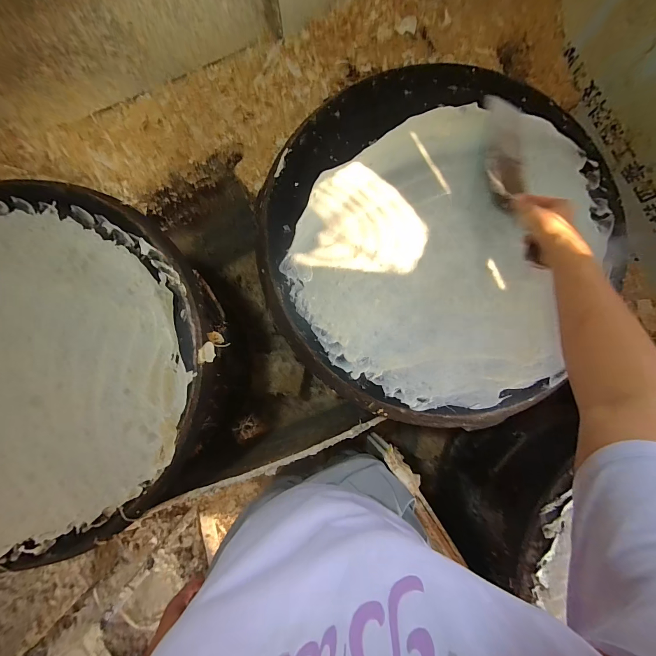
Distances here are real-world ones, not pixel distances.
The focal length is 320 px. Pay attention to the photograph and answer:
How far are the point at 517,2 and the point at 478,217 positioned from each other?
51.4 centimetres

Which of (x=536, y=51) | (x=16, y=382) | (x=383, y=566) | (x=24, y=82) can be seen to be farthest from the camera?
(x=536, y=51)

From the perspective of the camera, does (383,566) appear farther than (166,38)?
No

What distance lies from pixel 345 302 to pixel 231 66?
0.593 metres

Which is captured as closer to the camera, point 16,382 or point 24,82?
point 16,382

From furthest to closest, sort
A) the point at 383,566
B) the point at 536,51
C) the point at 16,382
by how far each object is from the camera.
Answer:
1. the point at 536,51
2. the point at 16,382
3. the point at 383,566

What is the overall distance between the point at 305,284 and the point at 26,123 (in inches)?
25.46

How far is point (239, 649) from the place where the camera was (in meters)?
0.195

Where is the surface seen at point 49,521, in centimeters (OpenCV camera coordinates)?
(-43.2, 30.0, 49.3)

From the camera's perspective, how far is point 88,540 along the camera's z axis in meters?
0.496

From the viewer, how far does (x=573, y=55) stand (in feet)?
2.223

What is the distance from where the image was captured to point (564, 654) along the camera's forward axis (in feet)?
0.474

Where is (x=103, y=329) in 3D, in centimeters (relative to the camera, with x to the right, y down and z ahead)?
(-36.8, 0.3, 52.2)

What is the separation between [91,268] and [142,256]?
0.279 feet

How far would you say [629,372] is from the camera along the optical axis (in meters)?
0.279

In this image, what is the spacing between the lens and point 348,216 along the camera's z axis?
529mm

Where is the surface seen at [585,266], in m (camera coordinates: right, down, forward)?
(0.283, -0.068, 0.351)

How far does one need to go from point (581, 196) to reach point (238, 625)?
722 millimetres

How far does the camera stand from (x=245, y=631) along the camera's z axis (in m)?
0.204

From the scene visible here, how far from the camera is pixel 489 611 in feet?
0.563

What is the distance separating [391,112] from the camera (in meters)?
0.551

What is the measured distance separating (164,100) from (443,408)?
0.823 m
